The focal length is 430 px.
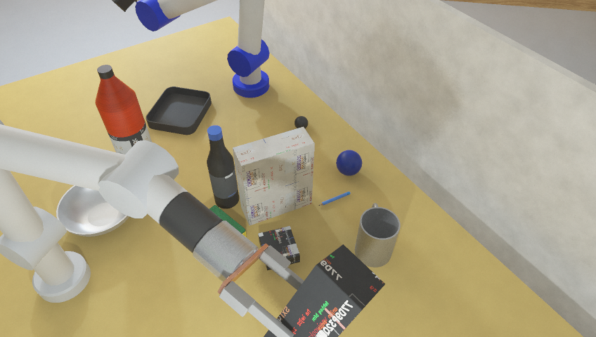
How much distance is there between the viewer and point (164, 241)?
991mm

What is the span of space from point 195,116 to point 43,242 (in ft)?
1.945

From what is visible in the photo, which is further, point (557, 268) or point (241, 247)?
point (557, 268)

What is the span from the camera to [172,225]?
601mm

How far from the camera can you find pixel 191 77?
141.3cm

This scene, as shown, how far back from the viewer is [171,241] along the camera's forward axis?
3.248 ft

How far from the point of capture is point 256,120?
1.274 m

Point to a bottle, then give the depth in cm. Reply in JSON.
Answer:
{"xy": [119, 111], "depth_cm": 94.7}

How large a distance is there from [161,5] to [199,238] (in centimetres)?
84.4

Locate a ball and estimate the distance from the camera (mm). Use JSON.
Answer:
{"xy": [348, 163], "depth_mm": 1081}

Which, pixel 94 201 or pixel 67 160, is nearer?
pixel 67 160

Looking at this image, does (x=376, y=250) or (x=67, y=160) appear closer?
(x=67, y=160)

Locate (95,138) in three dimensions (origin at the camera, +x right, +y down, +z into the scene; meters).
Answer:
(-0.566, -0.084, 1.217)

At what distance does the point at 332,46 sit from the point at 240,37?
12.02 inches

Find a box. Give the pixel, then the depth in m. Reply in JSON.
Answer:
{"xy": [275, 174], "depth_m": 0.930}

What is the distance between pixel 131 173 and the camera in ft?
1.986

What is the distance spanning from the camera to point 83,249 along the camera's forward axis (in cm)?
97.5

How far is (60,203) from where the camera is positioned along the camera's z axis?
100.1cm

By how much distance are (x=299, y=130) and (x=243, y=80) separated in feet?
1.518

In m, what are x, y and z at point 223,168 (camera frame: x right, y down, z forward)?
(-0.162, -0.001, 0.952)
